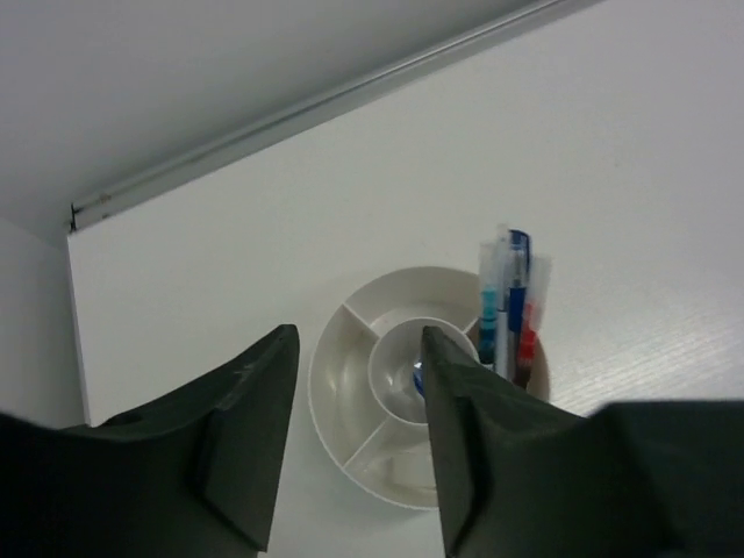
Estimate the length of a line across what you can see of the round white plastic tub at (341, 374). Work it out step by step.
True size ~ 13.9 cm
Opposite edges: (360, 485), (415, 267)
Apparent size = sqrt((415 - 360)**2 + (485 - 267)**2) = 225 px
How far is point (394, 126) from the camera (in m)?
0.46
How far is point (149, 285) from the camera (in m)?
0.44
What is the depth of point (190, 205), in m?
0.47
